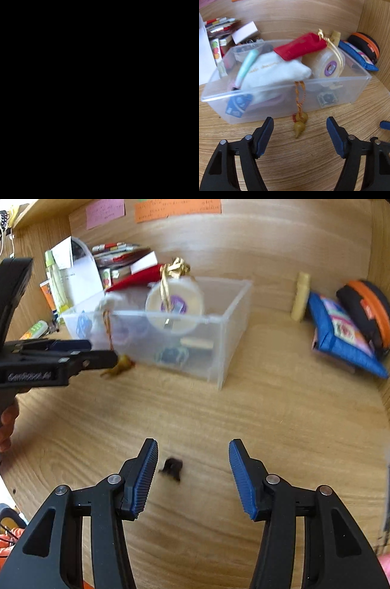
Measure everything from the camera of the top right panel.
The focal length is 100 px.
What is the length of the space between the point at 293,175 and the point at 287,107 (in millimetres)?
97

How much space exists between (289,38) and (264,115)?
0.950ft

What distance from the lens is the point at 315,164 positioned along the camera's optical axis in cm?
10.5

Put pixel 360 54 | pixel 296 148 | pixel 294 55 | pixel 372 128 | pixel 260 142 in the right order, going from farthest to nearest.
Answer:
1. pixel 360 54
2. pixel 372 128
3. pixel 296 148
4. pixel 294 55
5. pixel 260 142

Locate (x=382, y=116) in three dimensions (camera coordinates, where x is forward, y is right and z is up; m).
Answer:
(0.161, 0.220, -0.053)

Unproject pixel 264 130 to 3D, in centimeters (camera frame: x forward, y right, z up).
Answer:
(8.5, -2.9, -3.4)

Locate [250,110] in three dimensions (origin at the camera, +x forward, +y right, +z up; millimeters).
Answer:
(117, -59, -20)

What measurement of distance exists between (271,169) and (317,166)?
63 millimetres

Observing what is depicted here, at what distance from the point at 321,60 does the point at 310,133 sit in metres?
0.11

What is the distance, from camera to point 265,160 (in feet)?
0.34

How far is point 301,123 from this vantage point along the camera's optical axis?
134mm

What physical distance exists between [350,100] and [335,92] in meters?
0.07

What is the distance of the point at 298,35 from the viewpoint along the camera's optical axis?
0.30 meters

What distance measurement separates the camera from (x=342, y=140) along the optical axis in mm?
67

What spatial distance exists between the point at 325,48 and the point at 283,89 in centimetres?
8.3

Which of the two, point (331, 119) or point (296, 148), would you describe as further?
point (296, 148)

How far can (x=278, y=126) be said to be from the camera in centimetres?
14.2

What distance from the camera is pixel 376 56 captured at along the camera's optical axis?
23.3 cm

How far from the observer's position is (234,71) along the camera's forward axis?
0.19 meters

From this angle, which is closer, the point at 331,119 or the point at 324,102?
the point at 331,119

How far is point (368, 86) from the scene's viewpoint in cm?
23.3

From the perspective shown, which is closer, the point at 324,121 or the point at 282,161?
the point at 282,161

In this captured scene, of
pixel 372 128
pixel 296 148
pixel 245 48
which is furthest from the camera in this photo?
pixel 245 48
